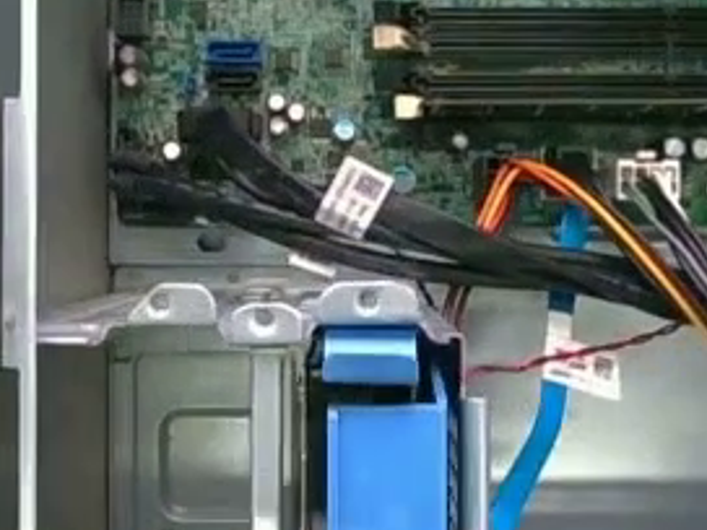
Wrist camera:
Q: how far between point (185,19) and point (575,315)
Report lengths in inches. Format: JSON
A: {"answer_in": 5.9}
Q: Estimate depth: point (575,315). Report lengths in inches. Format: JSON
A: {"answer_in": 12.2}
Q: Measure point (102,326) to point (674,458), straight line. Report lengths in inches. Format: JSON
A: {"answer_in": 8.8}
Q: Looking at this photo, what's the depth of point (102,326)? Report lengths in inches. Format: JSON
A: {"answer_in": 7.1}
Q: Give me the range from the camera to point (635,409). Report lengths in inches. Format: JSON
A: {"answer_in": 13.4}
